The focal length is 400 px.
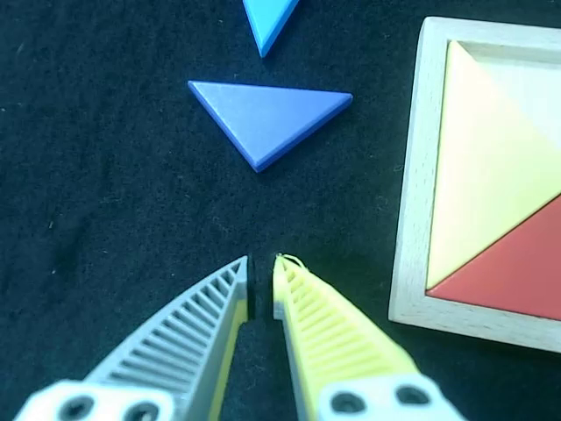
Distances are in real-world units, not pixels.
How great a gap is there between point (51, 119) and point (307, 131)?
10.9cm

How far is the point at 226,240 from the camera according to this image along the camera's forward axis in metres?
0.15

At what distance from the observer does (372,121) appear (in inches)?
6.18

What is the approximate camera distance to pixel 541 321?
0.434 feet

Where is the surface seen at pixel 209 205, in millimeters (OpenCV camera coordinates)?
(-24, 0, 155)

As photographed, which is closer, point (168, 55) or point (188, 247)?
point (188, 247)

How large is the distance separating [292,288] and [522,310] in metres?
0.08

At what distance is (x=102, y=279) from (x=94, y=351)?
0.085ft

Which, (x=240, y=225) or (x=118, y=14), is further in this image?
(x=118, y=14)

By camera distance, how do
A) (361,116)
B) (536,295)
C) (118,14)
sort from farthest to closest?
(118,14) → (361,116) → (536,295)

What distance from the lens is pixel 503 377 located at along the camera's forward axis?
0.13 m

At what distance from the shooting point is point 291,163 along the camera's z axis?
6.13 inches

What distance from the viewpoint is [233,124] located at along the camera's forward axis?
0.500ft

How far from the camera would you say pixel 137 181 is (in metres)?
0.16

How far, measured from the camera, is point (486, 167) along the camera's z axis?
14.5 cm

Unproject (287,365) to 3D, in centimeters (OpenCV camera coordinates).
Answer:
(0.6, 5.6, 14.0)

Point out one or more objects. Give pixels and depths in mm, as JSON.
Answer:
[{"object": "light blue triangle", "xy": [271, 19], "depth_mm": 164}, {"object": "dark blue triangle", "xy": [267, 113], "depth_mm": 152}]

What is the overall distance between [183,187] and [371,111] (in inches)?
3.14
